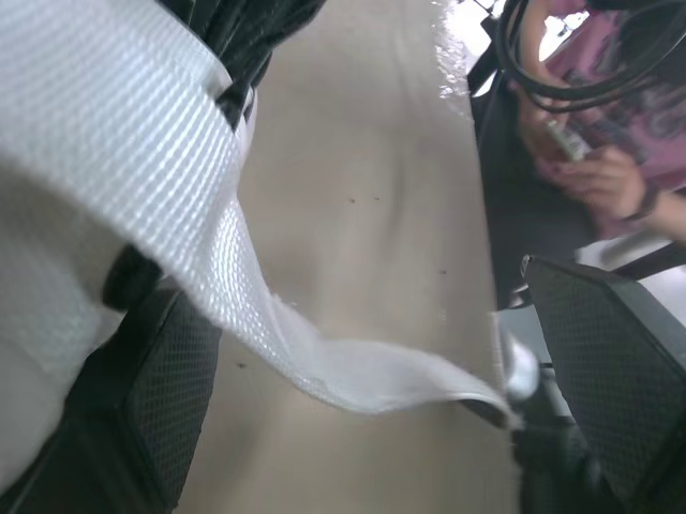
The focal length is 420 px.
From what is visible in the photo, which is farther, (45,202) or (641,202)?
(641,202)

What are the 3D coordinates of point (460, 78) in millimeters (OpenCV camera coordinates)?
(90, -138, 329)

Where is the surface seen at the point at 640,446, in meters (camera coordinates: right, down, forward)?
(0.045, 0.029, 0.063)

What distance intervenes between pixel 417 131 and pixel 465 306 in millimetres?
117

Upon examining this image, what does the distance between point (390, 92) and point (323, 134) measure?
0.080 meters

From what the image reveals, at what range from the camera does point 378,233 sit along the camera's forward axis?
0.194 metres

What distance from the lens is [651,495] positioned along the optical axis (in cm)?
6.1

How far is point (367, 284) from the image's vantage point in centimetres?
17.5

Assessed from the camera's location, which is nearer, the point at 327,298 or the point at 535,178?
the point at 327,298

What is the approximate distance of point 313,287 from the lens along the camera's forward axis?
0.524 ft

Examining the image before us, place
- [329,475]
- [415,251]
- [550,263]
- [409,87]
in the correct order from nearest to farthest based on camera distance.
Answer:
[550,263], [329,475], [415,251], [409,87]

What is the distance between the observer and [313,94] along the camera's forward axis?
8.72 inches

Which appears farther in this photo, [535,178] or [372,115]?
[535,178]

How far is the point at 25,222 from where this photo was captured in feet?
0.215

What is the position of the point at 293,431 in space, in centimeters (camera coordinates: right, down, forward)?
(-1.6, 5.4, 12.8)

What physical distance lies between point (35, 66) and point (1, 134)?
11 millimetres

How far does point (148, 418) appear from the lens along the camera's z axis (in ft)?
0.198

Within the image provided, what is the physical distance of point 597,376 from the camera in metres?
0.072

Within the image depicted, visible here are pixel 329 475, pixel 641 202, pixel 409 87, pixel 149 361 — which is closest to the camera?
pixel 149 361

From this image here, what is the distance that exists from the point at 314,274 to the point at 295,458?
6.6cm

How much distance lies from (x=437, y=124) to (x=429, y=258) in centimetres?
11.5

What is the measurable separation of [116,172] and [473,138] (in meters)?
0.271

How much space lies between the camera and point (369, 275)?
0.584 feet
